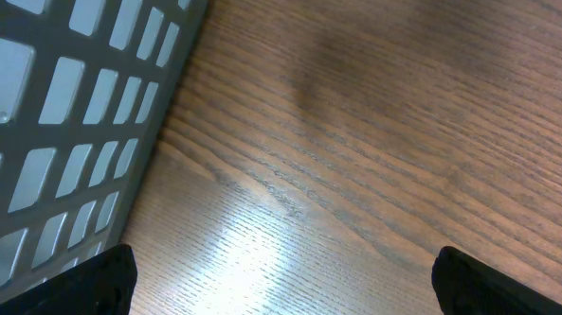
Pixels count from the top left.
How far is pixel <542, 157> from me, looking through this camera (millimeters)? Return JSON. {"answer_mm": 202}
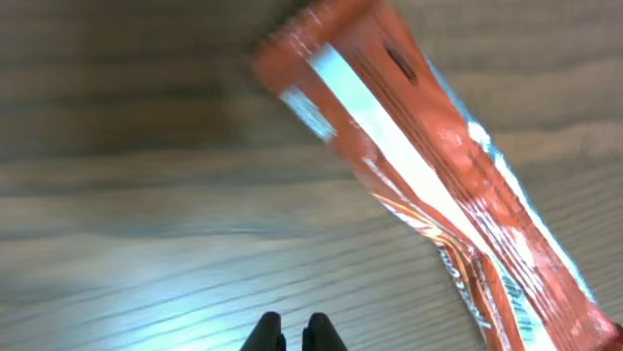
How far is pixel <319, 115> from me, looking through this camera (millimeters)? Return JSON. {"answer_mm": 150}
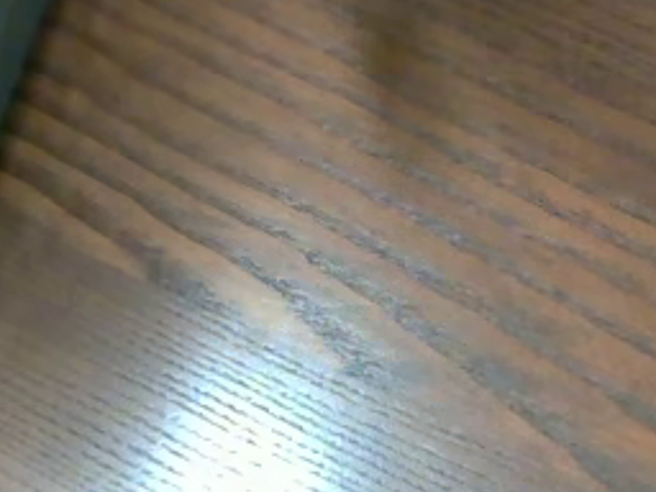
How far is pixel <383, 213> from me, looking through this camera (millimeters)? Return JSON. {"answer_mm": 225}
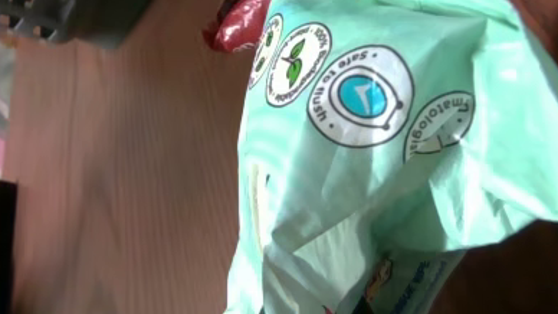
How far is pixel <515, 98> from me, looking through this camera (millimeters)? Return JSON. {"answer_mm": 65}
